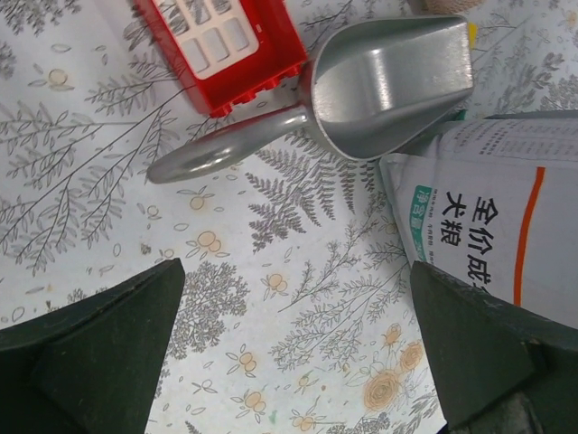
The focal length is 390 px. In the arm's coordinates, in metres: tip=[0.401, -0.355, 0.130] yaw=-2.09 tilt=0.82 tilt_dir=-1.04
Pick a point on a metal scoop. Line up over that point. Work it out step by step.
Metal scoop: pixel (385, 79)
Spot straight below the gripper: (213, 220)
Error right in the picture ≈ 0.128 m
Error up in the picture ≈ 0.096 m
Picture right, in the arm's axes = (cos(yaw), sin(yaw)) = (cos(-2.09), sin(-2.09)) = (-0.496, -0.868)
Picture up, in the arm's axes = (-sin(yaw), cos(yaw)) = (0.868, -0.496)
Move = error right × picture right + error up × picture up = 0.128 × (-0.496, -0.868) + 0.096 × (0.868, -0.496) = (0.020, -0.159) m
Goal = tip + move = (0.401, -0.355) + (0.020, -0.159) = (0.421, -0.514) m
Length of the move = √(0.020² + (-0.159)²) = 0.160 m
Lined up to begin with (within 0.02 m)? 0.160 ≥ 0.02, so no
